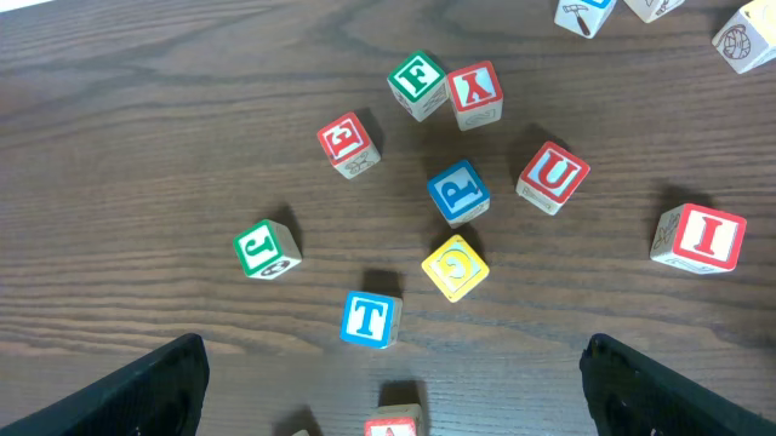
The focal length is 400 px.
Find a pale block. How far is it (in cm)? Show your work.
Position in the image: (699, 235)
Edge pixels: (690, 271), (706, 208)
Apparent size = √((706 - 690)² + (271 - 208)²) = 65 px
Actual size ≈ 3.7 cm
Depth = focal length × actual size / apparent size = 400 × 3.7 / 65 = 22.8 cm
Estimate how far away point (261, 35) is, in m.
0.34
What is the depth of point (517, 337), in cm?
24.7
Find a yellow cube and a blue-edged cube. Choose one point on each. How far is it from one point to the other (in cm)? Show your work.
Yellow cube: pixel (456, 268), depth ≈ 23.4 cm
Blue-edged cube: pixel (372, 310), depth ≈ 23.9 cm
Gap across the image ≈ 5.6 cm
Depth gap = 23.9 - 23.4 = 0.5 cm
Distance = √(gap across the image² + depth gap²) = √(5.6² + 0.5²) = 5.6 cm
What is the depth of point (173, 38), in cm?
36.0
